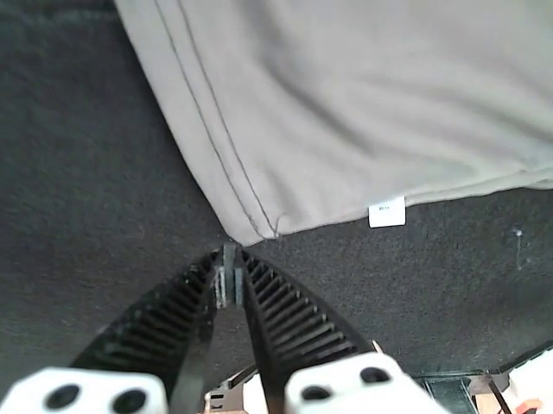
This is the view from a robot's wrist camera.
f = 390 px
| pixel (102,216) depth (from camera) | 0.19 meters |
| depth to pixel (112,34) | 0.16 meters |
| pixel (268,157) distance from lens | 0.18 meters |
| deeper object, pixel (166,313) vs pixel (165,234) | pixel (165,234) |
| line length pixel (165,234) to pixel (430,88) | 0.14 meters |
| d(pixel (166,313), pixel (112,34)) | 0.12 meters |
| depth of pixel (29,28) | 0.16 meters |
